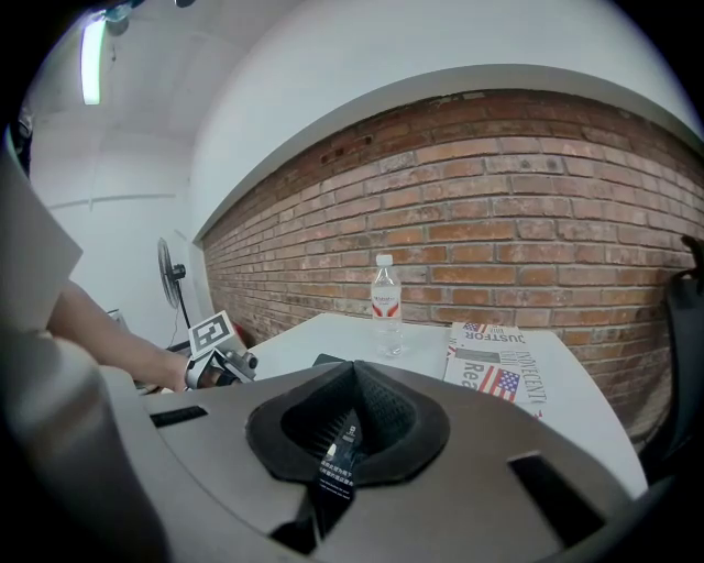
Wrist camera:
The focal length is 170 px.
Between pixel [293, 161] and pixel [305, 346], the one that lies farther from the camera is pixel [293, 161].
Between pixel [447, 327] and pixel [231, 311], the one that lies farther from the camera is pixel [231, 311].
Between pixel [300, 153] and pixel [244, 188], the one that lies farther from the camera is pixel [244, 188].
